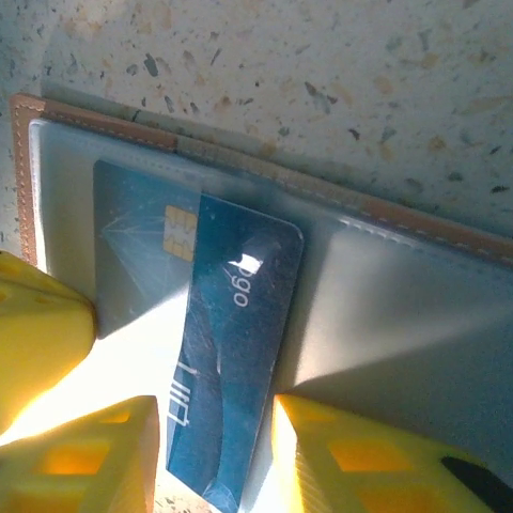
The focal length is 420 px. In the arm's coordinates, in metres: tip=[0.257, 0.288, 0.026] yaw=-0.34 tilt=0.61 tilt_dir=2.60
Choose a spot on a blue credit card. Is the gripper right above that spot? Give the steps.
Blue credit card: pixel (248, 251)
Going straight down, the gripper lands at: (239, 392)
Gap right in the image ≈ 0.003 m
Gap up in the image ≈ 0.037 m
Image right, in the arm's axes = (cos(yaw), sin(yaw)) = (cos(-0.34), sin(-0.34)) = (0.943, -0.333)
Image up, in the arm's axes = (-sin(yaw), cos(yaw)) = (0.333, 0.943)
Move = gap right * image right + gap up * image up = 0.003 * (0.943, -0.333) + 0.037 * (0.333, 0.943) = (0.015, 0.034) m
Goal = tip + move = (0.257, 0.288) + (0.015, 0.034) = (0.272, 0.322) m
Distance to move = sqrt(0.015^2 + 0.034^2) = 0.037 m
Lined up (within 0.02 m)? 0.037 >= 0.02, so no
